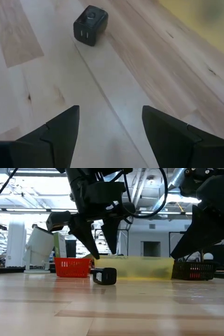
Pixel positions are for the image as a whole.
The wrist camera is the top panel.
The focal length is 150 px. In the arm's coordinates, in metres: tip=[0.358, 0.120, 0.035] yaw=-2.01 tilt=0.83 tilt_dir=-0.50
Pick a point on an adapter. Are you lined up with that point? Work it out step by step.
Adapter: pixel (90, 19)
Going straight down, the gripper lands at: (103, 126)
Gap right in the image ≈ -0.017 m
Gap up in the image ≈ 0.123 m
Image right, in the arm's axes = (cos(yaw), sin(yaw)) = (cos(-2.01), sin(-2.01)) = (-0.425, -0.905)
Image up, in the arm's axes = (-sin(yaw), cos(yaw)) = (0.905, -0.425)
Move = gap right * image right + gap up * image up = -0.017 * (-0.425, -0.905) + 0.123 * (0.905, -0.425) = (0.119, -0.037) m
New position = tip + move = (0.358, 0.120) + (0.119, -0.037) = (0.477, 0.083) m
Distance to move = sqrt(0.119^2 + (-0.037)^2) = 0.125 m
Lined up (within 0.02 m)? 0.125 >= 0.02, so no
